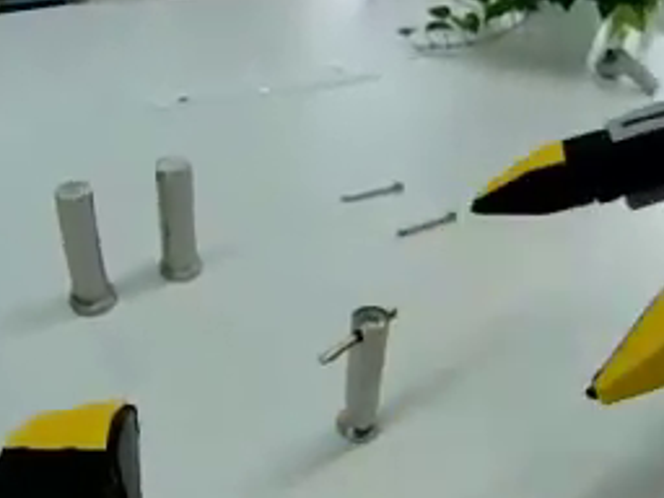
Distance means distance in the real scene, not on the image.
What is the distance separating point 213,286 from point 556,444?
0.621 feet

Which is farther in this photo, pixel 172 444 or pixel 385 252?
pixel 385 252

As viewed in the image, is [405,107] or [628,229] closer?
[628,229]

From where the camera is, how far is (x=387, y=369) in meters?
0.26

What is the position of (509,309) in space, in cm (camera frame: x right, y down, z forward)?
(9.9, 3.6, 29.8)

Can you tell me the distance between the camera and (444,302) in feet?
0.99

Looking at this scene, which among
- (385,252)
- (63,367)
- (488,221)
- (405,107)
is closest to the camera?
(63,367)

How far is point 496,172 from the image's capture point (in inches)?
17.62

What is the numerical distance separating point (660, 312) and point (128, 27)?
0.83m

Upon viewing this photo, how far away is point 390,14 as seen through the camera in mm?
1045

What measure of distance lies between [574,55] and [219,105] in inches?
26.69

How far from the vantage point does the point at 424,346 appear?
0.27m

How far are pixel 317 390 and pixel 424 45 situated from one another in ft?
2.37

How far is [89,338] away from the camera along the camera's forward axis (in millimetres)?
251

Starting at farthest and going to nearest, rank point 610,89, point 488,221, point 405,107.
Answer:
1. point 610,89
2. point 405,107
3. point 488,221

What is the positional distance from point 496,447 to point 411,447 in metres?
0.04

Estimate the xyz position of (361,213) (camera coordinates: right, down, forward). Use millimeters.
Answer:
(20, -24, 375)

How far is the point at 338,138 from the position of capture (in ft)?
1.56

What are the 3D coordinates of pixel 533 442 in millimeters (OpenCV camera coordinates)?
(84, 88, 221)

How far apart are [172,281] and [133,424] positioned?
0.18m

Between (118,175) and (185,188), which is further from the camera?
(118,175)

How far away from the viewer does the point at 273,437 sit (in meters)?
0.22

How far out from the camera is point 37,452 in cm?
8.4
